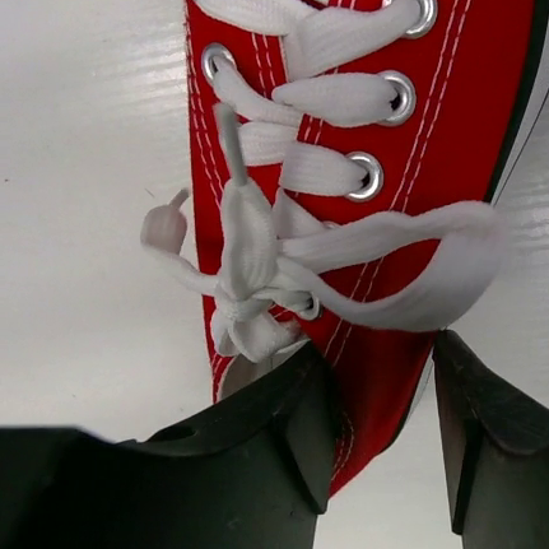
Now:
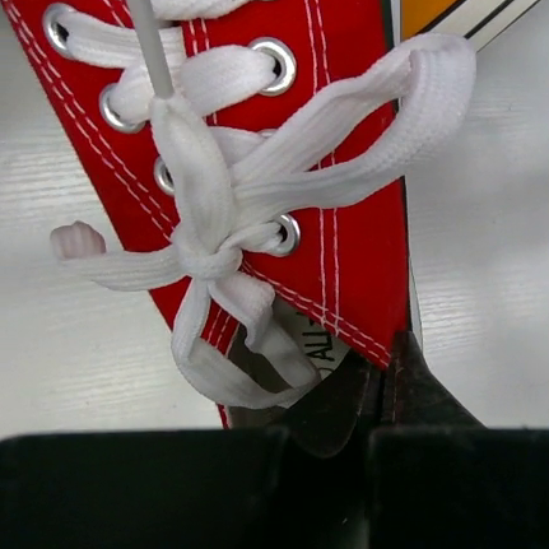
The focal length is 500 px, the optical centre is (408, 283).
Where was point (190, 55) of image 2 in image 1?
moved
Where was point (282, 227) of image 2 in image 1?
moved
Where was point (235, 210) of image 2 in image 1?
moved
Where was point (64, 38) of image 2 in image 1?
moved
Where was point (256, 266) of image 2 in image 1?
moved
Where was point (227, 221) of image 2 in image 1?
moved
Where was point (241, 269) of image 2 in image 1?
moved
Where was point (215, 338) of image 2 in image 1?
moved
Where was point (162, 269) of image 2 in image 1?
moved
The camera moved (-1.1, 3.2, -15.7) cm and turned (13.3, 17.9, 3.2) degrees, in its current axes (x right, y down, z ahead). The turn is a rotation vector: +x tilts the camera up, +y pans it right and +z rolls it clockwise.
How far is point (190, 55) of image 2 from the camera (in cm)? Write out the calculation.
In image 1: it moved, so can't triangulate
Depth by eye ≈ 11.4 cm
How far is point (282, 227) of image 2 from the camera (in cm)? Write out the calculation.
In image 1: it moved, so can't triangulate
Depth by eye ≈ 11.8 cm
